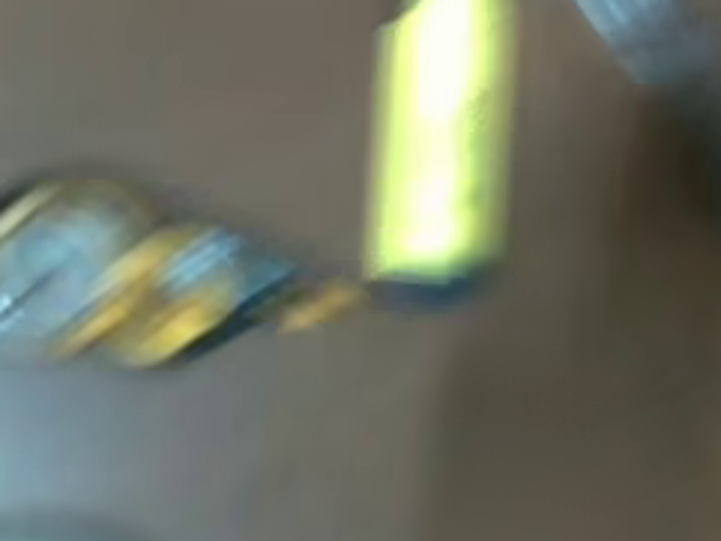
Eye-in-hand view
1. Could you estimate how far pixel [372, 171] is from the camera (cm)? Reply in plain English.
Depth: 27.9 cm.
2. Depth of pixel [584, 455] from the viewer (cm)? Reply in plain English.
It's about 28.0 cm away.
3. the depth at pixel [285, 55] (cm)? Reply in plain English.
I'd say 27.8 cm.
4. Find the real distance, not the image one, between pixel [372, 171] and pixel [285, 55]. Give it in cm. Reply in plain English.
Best guess: 4.0 cm.
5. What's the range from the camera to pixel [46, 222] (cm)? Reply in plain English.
It's 26.2 cm away.
